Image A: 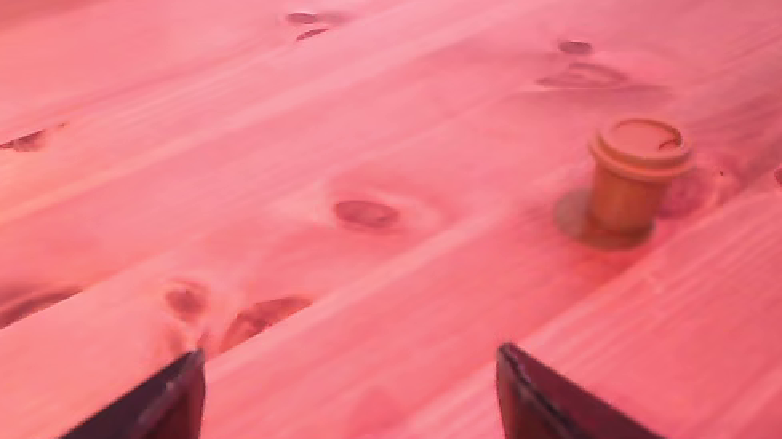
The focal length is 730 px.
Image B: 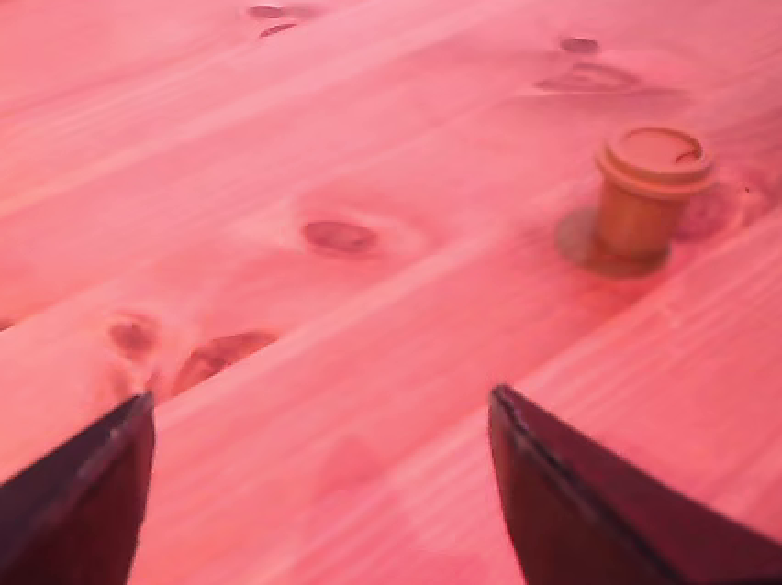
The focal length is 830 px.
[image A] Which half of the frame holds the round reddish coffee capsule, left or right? right
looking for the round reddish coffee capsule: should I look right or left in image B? right
